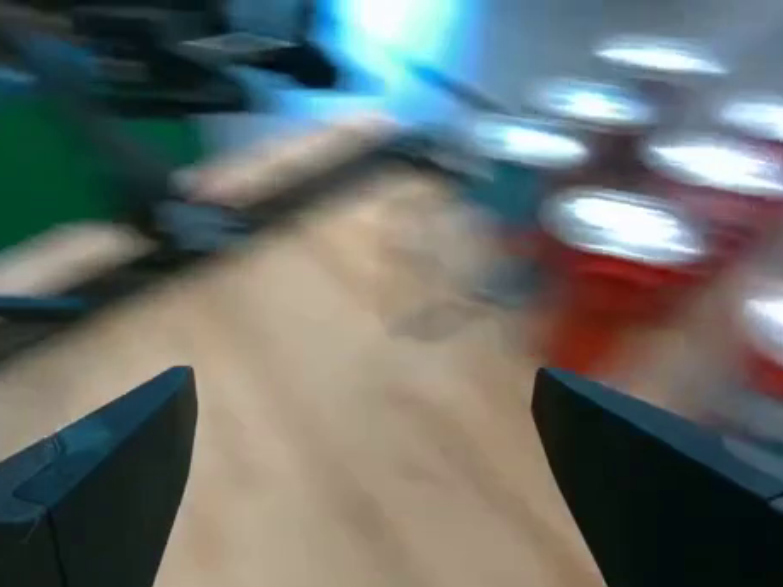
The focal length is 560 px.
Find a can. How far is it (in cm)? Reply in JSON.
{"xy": [627, 249], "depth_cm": 28.9}
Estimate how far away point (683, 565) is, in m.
0.071
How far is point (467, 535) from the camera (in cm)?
46.1
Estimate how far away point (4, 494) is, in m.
0.061
